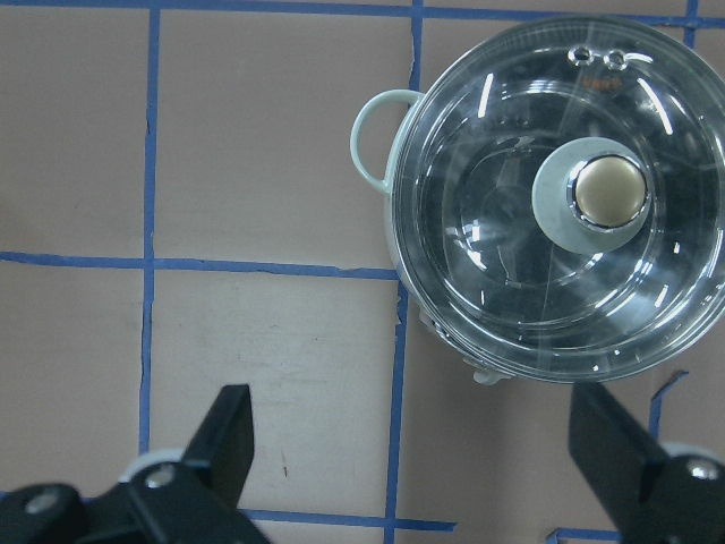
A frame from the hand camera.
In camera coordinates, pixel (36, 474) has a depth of 50.2 cm.
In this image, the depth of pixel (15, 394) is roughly 49.8 cm.
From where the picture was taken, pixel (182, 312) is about 48.9 cm away.
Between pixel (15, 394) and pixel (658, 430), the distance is 60.0 cm.
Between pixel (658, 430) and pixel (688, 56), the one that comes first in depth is pixel (688, 56).
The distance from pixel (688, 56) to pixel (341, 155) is 27.1 cm.
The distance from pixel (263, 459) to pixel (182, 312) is 15.6 cm.
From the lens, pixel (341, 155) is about 47.7 cm away.
